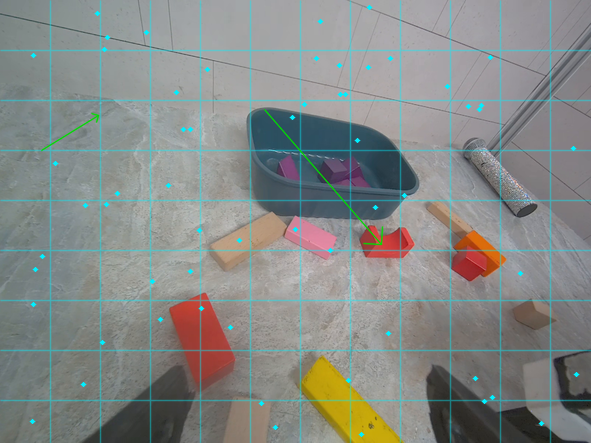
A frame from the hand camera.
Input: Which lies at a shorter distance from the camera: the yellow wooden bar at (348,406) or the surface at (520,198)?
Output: yellow wooden bar at (348,406)
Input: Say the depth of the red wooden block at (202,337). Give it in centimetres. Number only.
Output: 20.3
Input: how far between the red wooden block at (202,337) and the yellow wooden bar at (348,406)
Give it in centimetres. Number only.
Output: 13.1
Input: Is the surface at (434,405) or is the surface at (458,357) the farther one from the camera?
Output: surface at (458,357)
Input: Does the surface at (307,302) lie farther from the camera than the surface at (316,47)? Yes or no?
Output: No
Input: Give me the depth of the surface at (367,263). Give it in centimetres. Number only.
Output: 32.3
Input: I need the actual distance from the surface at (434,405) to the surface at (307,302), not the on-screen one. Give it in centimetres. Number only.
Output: 19.0
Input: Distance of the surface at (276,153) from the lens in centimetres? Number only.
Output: 43.9
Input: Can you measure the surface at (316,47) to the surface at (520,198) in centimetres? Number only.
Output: 51.1
